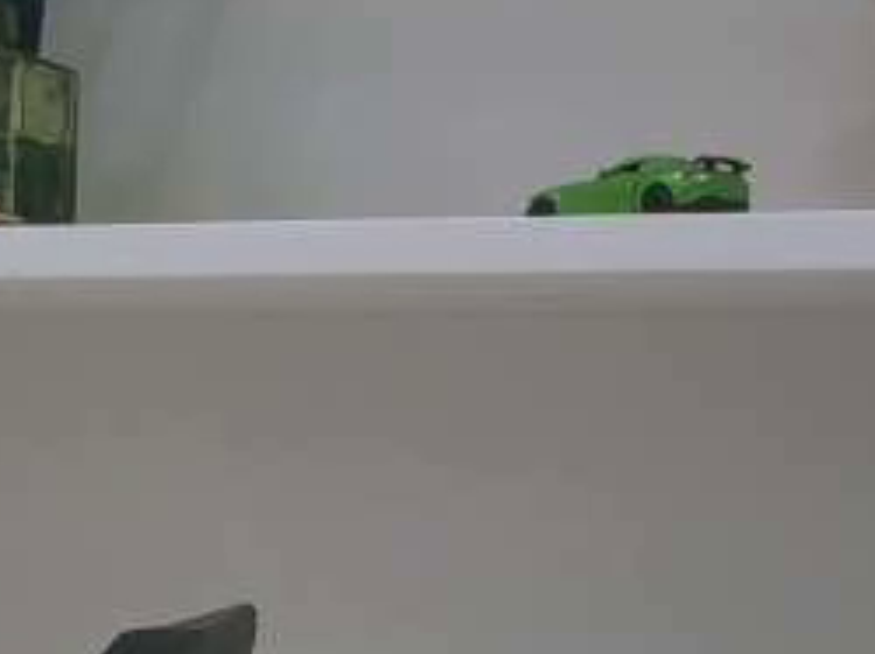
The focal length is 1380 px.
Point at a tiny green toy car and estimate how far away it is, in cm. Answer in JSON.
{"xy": [656, 183], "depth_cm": 45.1}
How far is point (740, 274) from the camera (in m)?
0.438
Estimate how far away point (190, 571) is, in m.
0.698
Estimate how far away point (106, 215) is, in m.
0.715
